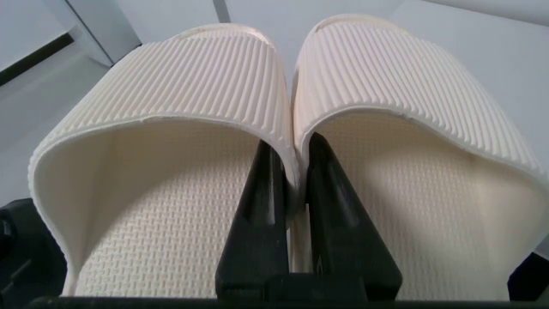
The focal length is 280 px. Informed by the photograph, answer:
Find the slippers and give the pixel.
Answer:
(185, 94)

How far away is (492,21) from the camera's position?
360 millimetres
